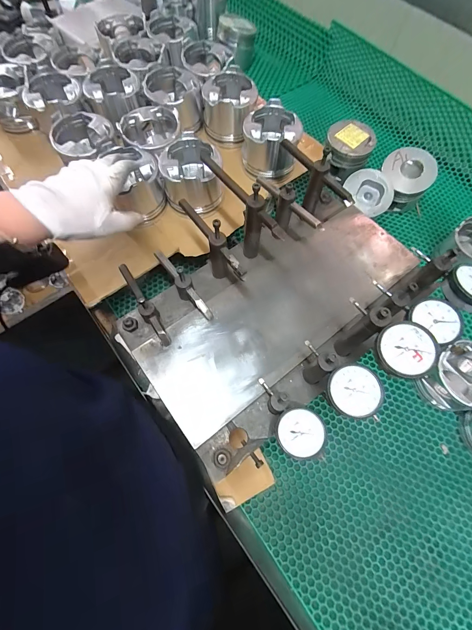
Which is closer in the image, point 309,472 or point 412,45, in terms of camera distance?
point 309,472

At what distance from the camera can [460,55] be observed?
731 millimetres

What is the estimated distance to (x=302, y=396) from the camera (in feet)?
1.218

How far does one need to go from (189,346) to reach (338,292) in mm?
234

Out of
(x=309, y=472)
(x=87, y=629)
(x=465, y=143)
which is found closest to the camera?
(x=87, y=629)

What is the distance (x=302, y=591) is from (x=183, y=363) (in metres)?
0.362

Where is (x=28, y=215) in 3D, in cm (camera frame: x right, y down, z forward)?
(-22.3, -10.7, 30.8)

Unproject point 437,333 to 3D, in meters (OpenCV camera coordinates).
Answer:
(0.224, 0.021, 0.318)

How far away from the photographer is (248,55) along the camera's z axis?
84.7 cm

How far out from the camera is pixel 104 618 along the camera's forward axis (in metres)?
0.318

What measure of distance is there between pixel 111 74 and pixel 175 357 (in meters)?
0.596

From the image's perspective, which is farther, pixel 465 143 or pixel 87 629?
pixel 465 143

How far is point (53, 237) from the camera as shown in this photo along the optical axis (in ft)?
1.082

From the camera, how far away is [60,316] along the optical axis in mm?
676

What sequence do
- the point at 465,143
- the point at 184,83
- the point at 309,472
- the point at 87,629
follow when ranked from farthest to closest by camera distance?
1. the point at 465,143
2. the point at 184,83
3. the point at 309,472
4. the point at 87,629

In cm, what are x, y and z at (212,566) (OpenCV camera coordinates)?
(-2.9, 31.7, 36.1)

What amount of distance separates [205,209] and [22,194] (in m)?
0.269

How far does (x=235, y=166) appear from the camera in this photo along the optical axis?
626mm

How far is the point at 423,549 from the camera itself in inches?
16.54

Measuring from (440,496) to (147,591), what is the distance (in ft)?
1.443

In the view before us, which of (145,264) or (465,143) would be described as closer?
(145,264)

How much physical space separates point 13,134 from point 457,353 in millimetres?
957

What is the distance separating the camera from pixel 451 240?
1.831 ft
